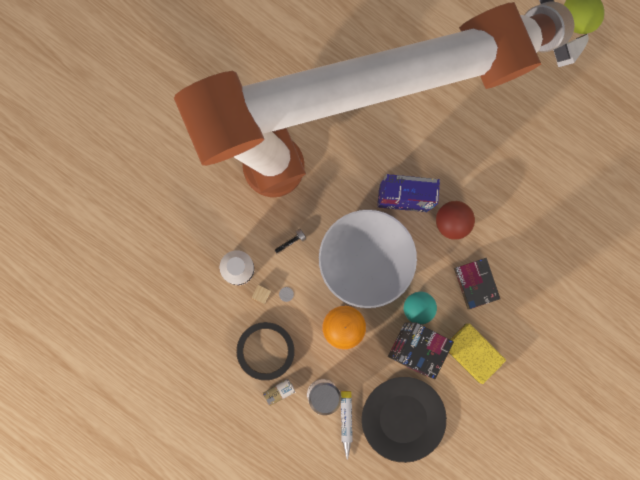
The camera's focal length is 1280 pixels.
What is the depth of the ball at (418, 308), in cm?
216.0
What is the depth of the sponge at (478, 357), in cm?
220.4
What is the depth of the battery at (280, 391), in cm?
209.1
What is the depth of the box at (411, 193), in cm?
221.3
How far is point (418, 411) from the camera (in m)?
2.202
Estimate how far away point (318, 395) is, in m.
2.070
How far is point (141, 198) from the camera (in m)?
2.216
